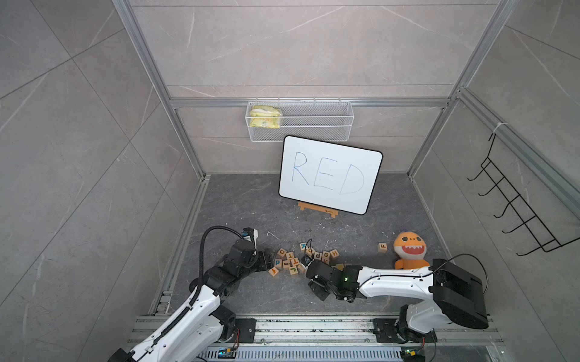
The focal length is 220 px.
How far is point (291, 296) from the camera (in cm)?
82.7
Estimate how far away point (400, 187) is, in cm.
117.6
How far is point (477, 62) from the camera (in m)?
0.809
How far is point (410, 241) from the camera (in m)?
0.880
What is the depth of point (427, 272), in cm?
47.1
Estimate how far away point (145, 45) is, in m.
0.775
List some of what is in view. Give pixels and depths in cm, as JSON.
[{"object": "white wire mesh basket", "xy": [270, 120], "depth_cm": 88.8}, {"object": "white dry-erase board", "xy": [315, 172], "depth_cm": 98.1}, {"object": "yellow packet in basket", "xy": [265, 117], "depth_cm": 88.8}]
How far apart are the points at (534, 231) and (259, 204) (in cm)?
99.0
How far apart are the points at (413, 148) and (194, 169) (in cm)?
117.1
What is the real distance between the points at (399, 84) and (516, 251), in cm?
71.3
